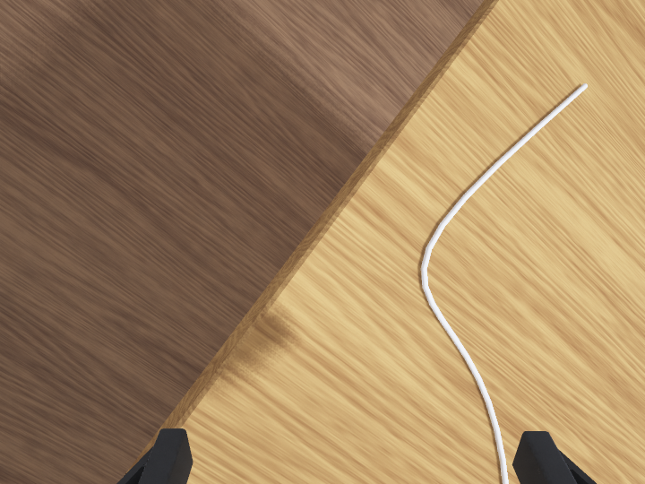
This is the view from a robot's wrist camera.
Whether point (314, 280) is to the gripper's right. Return a boolean.
false
Which direction, left or right, aligns the end effector with point (383, 268)?
right
how about point (625, 48), up or down from the gripper's centerline in the gripper cam?
up
How much lateral travel brings the tool tip in line with point (625, 48) in metres?
0.196 m to the right
With 0.36 m more along my pointing direction, would I still be short of point (625, 48)? Return a boolean.
false
If the end effector travels 0.05 m straight along where it's pointed, does it stop short of point (383, 268)? Return a boolean.
true
